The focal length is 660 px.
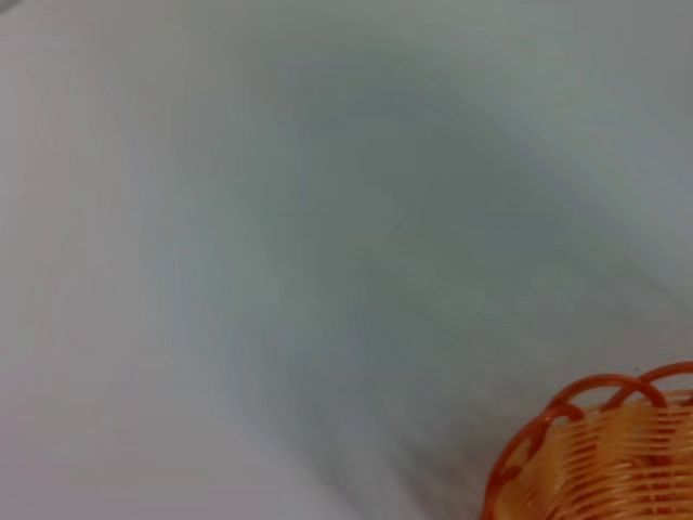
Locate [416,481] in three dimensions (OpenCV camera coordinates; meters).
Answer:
(0.026, 0.075, 0.228)

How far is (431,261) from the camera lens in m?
0.26

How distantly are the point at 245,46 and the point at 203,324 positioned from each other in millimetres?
127

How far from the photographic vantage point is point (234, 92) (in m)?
0.28

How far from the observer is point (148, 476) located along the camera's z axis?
0.738 feet

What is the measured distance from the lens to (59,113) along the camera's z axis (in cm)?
27.4

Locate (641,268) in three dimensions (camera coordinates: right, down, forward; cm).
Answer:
(11.9, 0.2, 26.2)

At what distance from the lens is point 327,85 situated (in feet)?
0.94

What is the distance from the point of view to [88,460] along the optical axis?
0.741ft

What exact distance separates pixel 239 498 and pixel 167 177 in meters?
0.13

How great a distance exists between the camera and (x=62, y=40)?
288 mm

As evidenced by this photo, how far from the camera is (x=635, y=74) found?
0.978 ft

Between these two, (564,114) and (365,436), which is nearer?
(365,436)

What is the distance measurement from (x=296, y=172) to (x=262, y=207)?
0.02m

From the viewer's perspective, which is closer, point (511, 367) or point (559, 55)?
point (511, 367)

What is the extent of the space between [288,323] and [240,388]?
29mm

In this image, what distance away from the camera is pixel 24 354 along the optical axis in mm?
238

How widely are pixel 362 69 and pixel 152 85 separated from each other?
0.09m

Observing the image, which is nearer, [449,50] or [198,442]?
[198,442]

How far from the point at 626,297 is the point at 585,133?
7.4 cm

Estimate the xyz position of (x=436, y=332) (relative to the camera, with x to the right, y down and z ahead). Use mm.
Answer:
(37, 26, 247)
